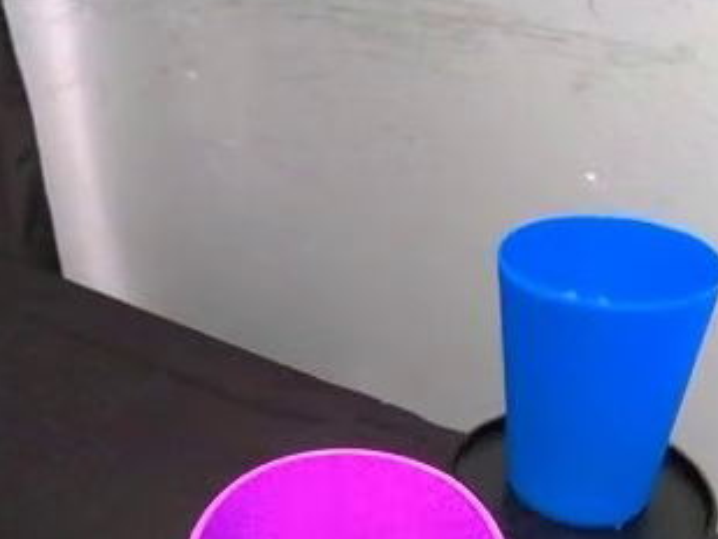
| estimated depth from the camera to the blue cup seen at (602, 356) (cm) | 25.1 |
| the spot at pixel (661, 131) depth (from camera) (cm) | 66.8 |
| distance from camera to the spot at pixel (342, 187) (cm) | 84.4 |
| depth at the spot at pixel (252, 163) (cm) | 89.8 |
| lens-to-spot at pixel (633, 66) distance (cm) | 66.3 |
